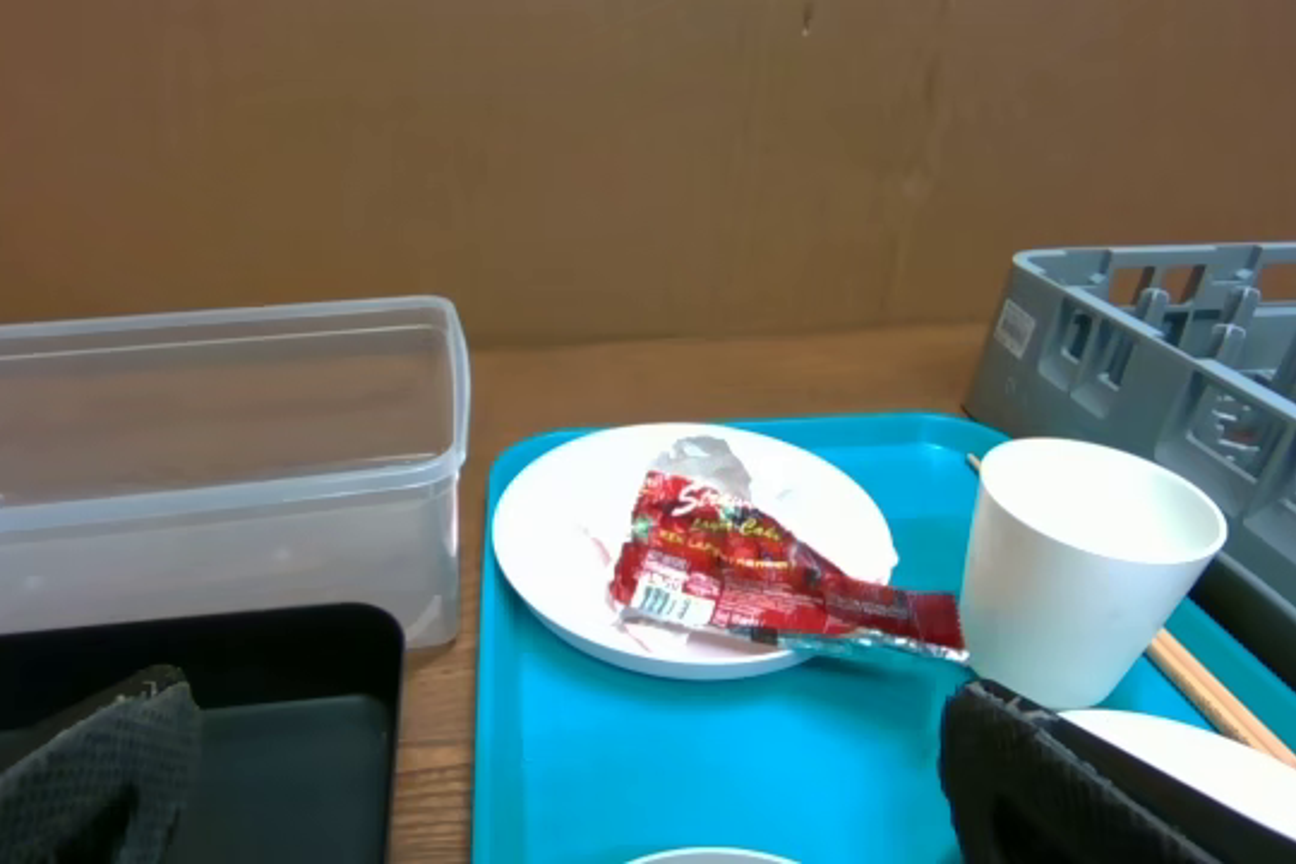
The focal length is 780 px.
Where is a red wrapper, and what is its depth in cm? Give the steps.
Position in the image: (718, 572)
Edges: (632, 535), (963, 645)
Apparent span = √((963 − 632)² + (645 − 535)²) = 349 px
Actual span ≈ 12.8 cm
Distance = focal length × actual span / apparent span = 780 × 12.8 / 349 = 28.6 cm
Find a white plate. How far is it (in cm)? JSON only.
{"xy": [562, 507], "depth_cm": 40.6}
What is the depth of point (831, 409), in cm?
51.8
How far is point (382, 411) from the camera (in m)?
0.451
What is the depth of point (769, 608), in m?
0.299
